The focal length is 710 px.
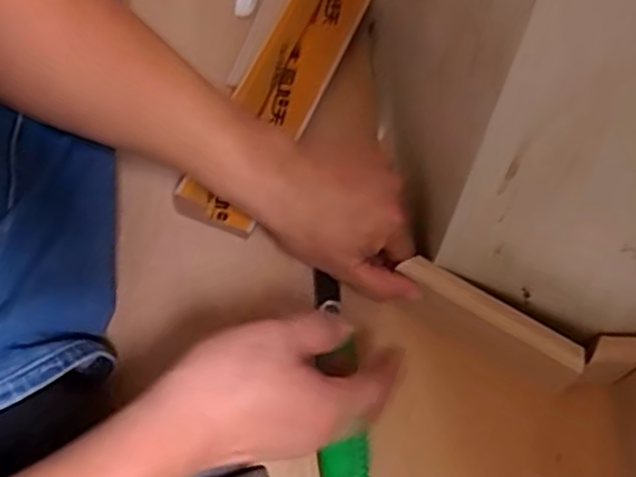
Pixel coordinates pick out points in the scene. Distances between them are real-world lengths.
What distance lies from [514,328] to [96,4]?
0.35m

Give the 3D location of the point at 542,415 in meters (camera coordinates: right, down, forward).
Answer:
(0.166, 0.131, 0.530)

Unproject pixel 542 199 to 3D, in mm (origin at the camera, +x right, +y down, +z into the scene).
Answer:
(121, -21, 382)

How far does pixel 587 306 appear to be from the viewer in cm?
46.6

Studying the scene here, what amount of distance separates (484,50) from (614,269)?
235 millimetres

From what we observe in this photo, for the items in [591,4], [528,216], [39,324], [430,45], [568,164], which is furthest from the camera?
[430,45]

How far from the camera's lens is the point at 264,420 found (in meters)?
0.37

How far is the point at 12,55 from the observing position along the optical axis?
417mm

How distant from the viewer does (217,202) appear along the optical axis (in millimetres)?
574

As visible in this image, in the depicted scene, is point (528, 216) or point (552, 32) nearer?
point (552, 32)

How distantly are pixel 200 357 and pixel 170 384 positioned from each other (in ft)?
0.07

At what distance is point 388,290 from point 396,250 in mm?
30

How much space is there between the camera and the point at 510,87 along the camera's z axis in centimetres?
33.4

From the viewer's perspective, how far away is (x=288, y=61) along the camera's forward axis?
2.112ft

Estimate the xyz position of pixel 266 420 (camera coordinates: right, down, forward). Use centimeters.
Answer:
(-2.7, 9.4, 37.1)

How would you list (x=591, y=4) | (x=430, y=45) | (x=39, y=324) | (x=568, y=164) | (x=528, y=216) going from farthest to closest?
1. (x=430, y=45)
2. (x=39, y=324)
3. (x=528, y=216)
4. (x=568, y=164)
5. (x=591, y=4)

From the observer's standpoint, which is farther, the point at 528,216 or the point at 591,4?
the point at 528,216

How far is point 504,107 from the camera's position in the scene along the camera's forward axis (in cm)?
34.5

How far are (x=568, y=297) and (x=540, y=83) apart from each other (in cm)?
19.1

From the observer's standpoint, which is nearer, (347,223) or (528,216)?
(528,216)

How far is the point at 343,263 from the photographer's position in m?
0.49

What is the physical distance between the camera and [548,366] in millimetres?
544

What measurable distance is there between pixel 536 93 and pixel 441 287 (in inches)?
7.95
